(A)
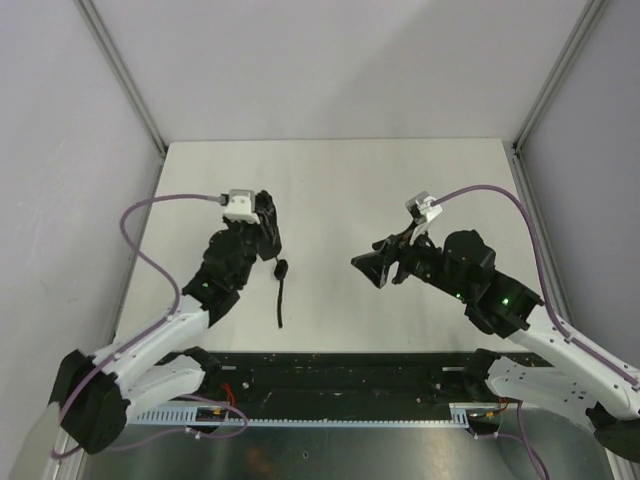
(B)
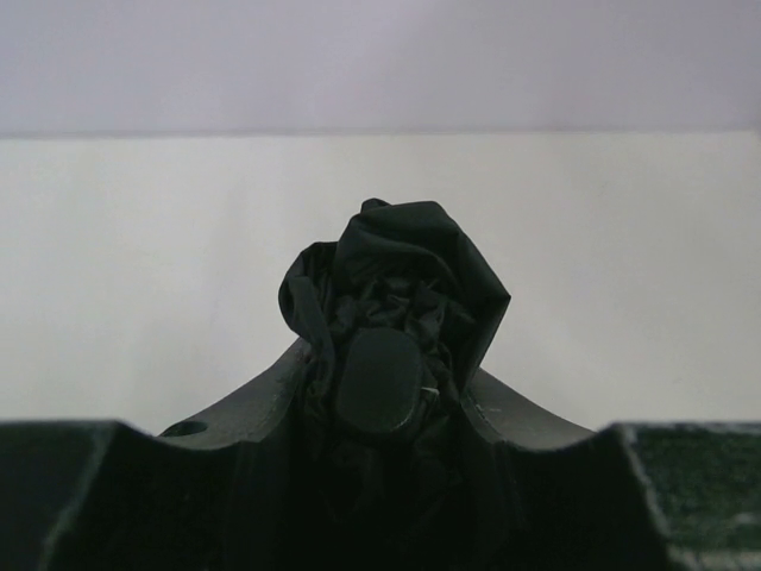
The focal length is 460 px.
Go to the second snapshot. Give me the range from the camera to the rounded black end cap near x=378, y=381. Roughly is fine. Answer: approximately 0.09 m
